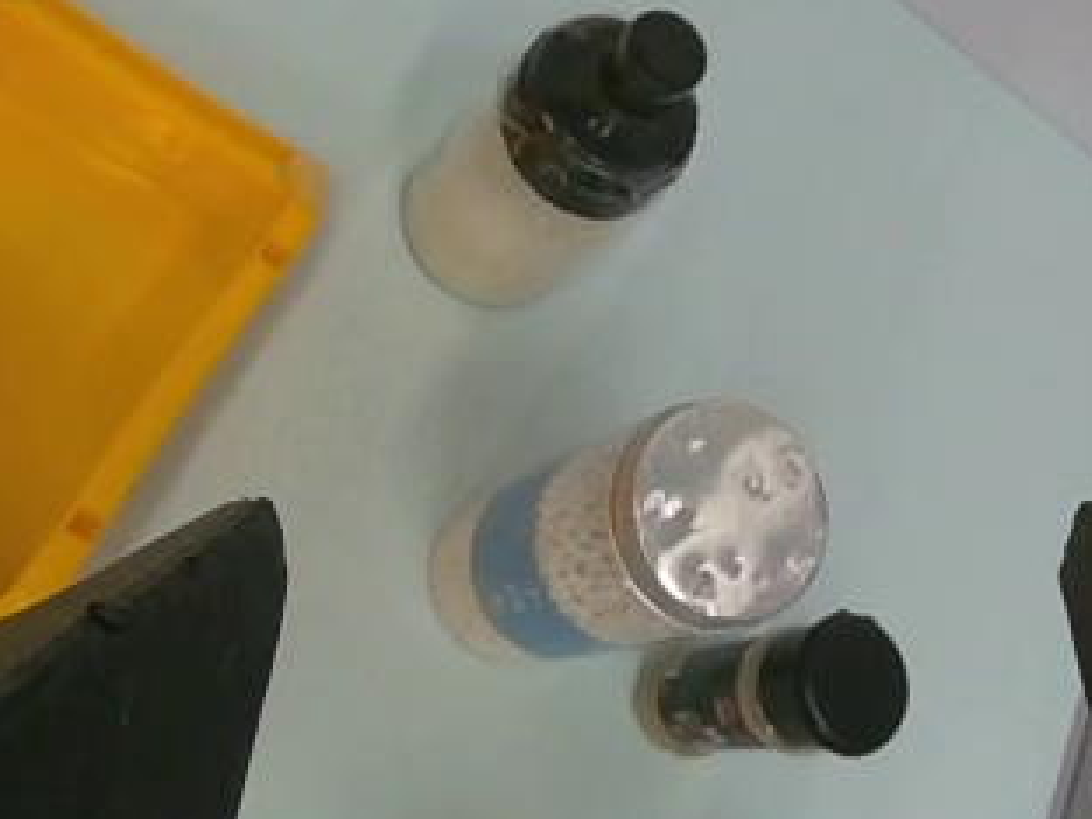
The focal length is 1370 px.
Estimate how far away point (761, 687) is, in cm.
40.9
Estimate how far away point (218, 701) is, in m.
0.13
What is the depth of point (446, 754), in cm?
44.0
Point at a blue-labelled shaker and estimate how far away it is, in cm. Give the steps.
Pixel: (544, 572)
Opposite edges: (616, 436), (644, 644)
Apparent size = sqrt((644 - 616)^2 + (644 - 436)^2) = 210 px
True size ≈ 5.6 cm
Depth = focal length * true size / apparent size = 1370 * 5.6 / 210 = 36.5 cm
